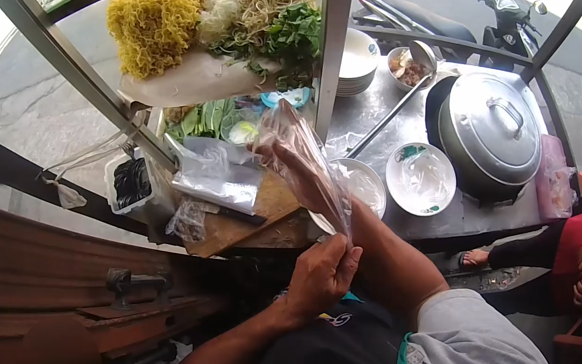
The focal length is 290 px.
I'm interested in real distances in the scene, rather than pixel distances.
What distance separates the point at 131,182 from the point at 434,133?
2.494 feet

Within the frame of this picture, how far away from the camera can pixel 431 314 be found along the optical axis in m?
0.31

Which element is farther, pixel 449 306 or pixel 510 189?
pixel 510 189

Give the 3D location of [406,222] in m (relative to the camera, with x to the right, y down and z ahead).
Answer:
(0.271, 0.095, 0.621)

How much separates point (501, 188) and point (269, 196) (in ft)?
2.10

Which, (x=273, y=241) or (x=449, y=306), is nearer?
(x=449, y=306)

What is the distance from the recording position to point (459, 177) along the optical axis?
63.4 cm

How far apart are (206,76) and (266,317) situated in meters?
0.39

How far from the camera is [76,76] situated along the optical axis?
0.30m

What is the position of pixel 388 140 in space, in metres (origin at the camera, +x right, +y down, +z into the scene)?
(0.259, -0.109, 0.720)

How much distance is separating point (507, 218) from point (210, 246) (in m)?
0.80

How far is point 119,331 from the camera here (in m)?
0.26

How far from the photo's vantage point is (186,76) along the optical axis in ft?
1.43

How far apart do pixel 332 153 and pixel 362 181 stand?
0.404ft

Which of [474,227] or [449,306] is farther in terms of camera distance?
[474,227]

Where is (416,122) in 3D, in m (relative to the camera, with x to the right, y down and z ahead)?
(0.351, -0.160, 0.723)

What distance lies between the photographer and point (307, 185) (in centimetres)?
36.2

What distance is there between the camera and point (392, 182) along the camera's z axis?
61.5 centimetres

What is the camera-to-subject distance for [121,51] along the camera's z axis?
1.353 feet

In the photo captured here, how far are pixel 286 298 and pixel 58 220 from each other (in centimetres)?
234.5

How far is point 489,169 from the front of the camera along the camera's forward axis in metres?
0.57
